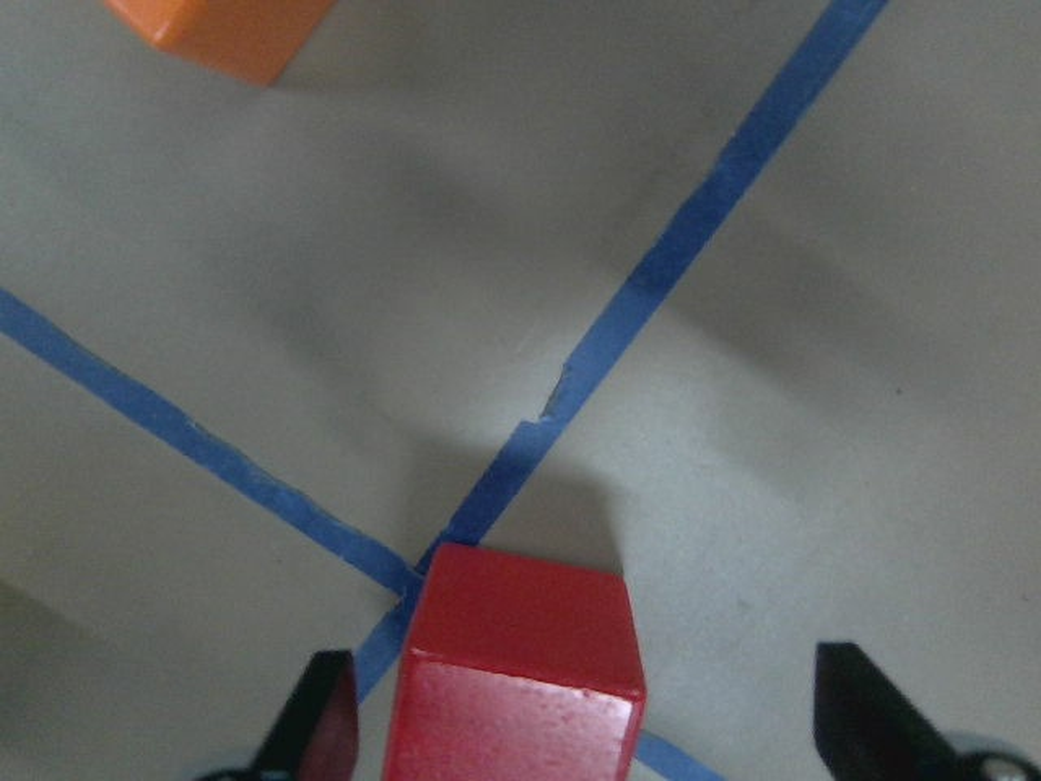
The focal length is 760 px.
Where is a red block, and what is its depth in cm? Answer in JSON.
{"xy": [522, 687], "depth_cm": 14.9}
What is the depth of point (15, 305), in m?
0.186
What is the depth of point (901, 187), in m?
0.169
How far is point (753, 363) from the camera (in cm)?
18.0
